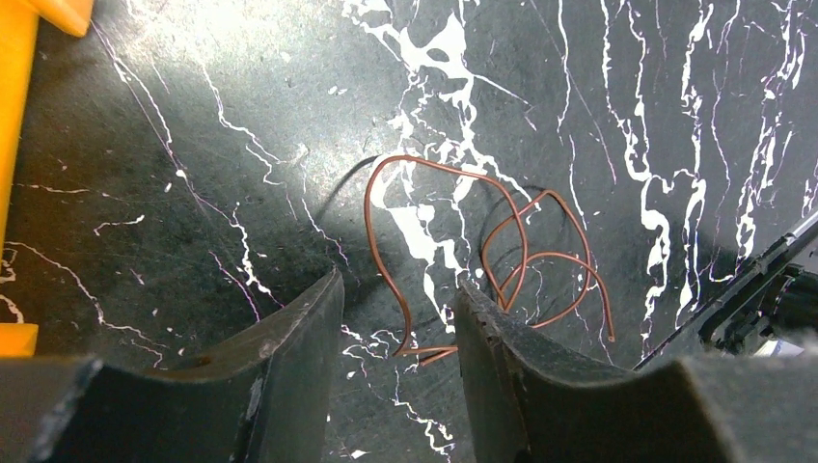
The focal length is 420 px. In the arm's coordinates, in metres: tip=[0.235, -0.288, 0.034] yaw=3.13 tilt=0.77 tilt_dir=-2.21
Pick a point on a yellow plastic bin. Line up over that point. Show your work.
Yellow plastic bin: pixel (67, 21)
Spot straight below the gripper: (372, 269)
Error right in the picture ≈ -0.081 m
Error up in the picture ≈ 0.078 m
Picture right, in the arm's axes = (cos(yaw), sin(yaw)) = (cos(3.13), sin(3.13)) = (-1.000, 0.012)
Picture up, in the arm's axes = (-sin(yaw), cos(yaw)) = (-0.012, -1.000)
Move = error right * picture right + error up * picture up = -0.081 * (-1.000, 0.012) + 0.078 * (-0.012, -1.000) = (0.080, -0.079) m
Target = tip + move = (0.235, -0.288) + (0.080, -0.079) = (0.315, -0.367) m
Distance to move = sqrt(0.080^2 + (-0.079)^2) = 0.112 m
Lined up already (within 0.02 m)? 0.112 >= 0.02, so no
